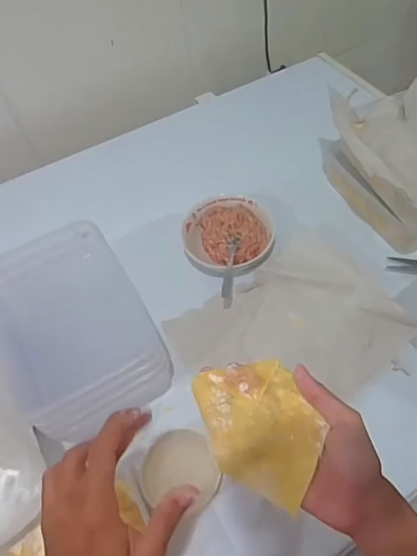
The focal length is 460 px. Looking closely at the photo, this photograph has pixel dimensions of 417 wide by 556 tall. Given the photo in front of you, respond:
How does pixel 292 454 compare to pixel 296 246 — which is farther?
pixel 296 246

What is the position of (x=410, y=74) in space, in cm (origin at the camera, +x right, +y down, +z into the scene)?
(65.4, -65.9, 139.3)

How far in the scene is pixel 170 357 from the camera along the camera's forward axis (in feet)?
2.218

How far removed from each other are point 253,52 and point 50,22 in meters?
0.432

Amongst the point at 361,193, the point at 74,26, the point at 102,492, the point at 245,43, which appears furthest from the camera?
the point at 245,43

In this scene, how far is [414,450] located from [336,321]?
19.0 centimetres

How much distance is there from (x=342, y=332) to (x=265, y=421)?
313mm

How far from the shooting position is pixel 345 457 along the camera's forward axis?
354 mm

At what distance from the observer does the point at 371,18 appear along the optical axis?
1.114 meters

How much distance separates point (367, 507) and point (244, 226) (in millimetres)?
471

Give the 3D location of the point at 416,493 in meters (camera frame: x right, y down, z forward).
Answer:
(0.257, 0.264, 0.571)

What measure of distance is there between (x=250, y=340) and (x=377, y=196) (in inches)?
11.81

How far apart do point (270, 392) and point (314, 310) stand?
0.992 feet

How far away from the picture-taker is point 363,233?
0.753 metres

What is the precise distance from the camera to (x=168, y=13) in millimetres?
912

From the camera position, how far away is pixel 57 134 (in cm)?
100.0

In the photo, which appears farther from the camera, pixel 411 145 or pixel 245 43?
pixel 245 43

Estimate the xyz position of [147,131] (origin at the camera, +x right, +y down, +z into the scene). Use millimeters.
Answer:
(-132, -324, 1015)

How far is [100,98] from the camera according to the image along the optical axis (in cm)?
98.4

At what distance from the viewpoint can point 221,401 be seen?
1.297ft

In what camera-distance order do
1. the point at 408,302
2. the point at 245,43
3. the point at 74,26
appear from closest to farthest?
the point at 408,302, the point at 74,26, the point at 245,43

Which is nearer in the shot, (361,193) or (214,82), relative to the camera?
(361,193)

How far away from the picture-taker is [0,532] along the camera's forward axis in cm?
51.2
